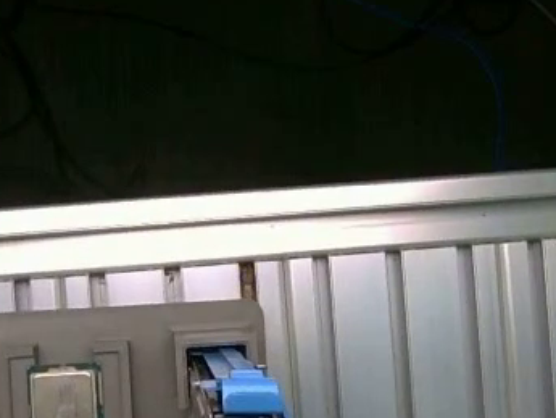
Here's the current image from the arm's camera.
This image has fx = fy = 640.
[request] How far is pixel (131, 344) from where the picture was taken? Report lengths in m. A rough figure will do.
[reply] 0.32 meters
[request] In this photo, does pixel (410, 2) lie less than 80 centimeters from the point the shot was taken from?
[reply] no
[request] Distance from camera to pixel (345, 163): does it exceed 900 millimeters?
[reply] yes
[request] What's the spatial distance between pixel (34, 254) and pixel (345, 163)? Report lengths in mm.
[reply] 947 millimeters
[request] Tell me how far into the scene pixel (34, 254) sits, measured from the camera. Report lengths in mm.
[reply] 323 millimeters
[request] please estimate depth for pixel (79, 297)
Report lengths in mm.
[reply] 323 millimeters
